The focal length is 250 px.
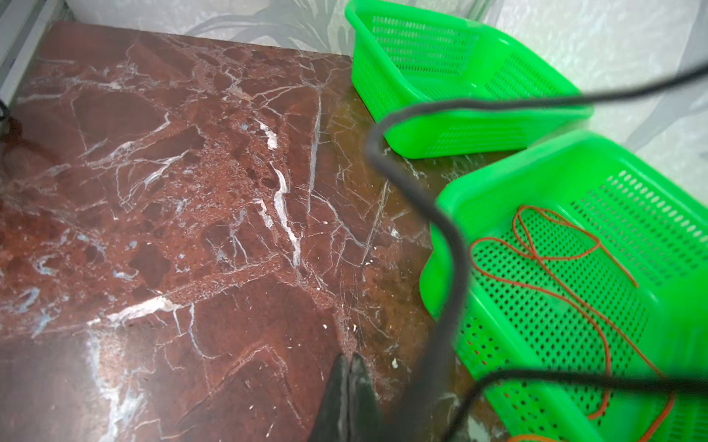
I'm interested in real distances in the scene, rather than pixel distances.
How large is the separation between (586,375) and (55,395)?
16.15 inches

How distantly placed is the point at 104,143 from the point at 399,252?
0.317 meters

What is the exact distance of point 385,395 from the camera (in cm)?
19.3

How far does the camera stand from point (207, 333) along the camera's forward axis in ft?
0.608

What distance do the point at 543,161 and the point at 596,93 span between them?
10.97 inches

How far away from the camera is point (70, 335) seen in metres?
0.165

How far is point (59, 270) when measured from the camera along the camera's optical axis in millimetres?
182

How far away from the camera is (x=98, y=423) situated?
0.147 meters

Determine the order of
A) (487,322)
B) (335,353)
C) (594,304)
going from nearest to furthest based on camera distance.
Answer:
(487,322), (335,353), (594,304)

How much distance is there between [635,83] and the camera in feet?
1.212

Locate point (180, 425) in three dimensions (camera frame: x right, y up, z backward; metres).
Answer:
(-0.103, -0.119, -0.156)

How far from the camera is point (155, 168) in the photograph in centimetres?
24.7

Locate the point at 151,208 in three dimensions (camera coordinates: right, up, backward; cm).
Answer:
(-17.4, 1.2, -22.4)

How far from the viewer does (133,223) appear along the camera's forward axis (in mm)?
214

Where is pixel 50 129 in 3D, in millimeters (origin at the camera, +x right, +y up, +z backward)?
(-285, 85, -241)

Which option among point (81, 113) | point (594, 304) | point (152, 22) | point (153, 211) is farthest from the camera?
point (152, 22)

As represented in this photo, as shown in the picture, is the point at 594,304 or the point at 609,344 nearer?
the point at 609,344

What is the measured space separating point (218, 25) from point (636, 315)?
731 mm

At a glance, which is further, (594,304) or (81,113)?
(594,304)

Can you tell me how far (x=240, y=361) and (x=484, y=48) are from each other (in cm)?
64.0

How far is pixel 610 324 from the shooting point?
0.277m

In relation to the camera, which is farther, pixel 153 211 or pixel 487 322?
pixel 153 211

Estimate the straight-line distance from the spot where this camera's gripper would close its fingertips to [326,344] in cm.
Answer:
11.6

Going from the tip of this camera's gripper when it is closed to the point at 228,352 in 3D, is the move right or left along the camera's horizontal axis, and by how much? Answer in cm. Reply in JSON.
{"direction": "left", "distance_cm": 8.4}

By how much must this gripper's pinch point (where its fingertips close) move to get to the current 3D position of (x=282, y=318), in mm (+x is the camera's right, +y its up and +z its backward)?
(-50, -23, -110)

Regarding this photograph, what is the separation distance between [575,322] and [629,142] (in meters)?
0.306

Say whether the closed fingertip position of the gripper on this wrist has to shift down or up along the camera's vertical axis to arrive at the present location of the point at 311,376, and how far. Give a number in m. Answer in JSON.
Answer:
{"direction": "down", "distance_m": 0.058}
